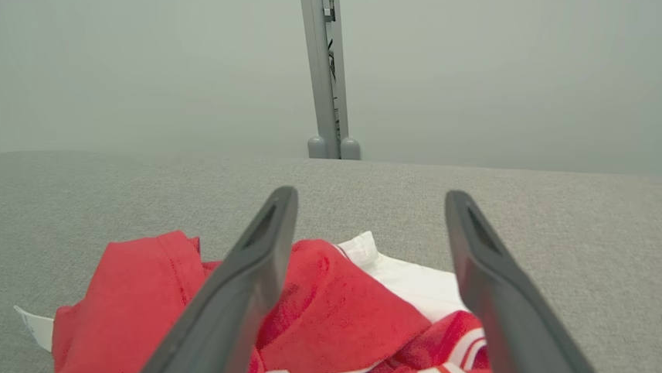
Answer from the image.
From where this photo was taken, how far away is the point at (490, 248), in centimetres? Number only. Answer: 8.4
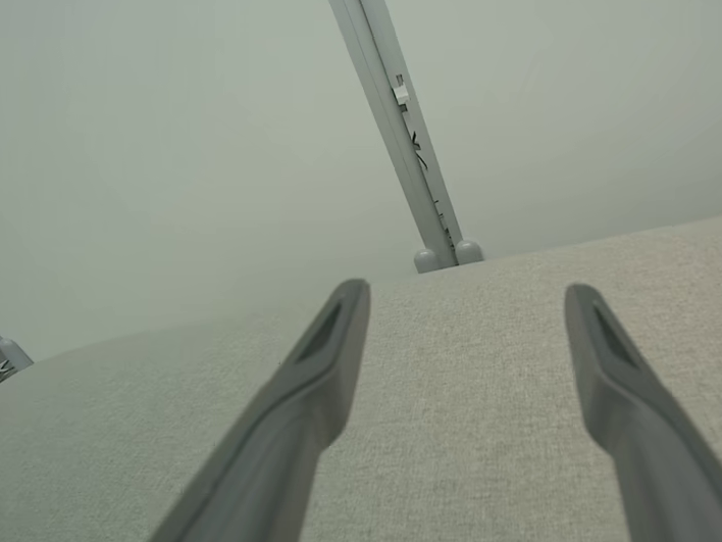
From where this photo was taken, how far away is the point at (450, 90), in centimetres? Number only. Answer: 64.2
